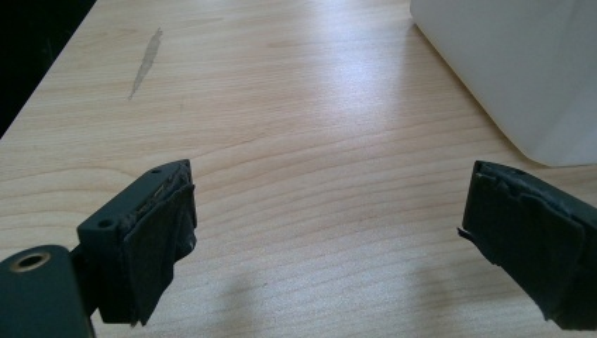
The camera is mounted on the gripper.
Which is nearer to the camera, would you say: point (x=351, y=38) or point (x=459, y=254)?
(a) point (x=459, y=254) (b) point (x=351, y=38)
a
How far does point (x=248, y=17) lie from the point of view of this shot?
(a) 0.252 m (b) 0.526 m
a
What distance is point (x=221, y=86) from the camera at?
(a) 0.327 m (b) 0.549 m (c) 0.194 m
c
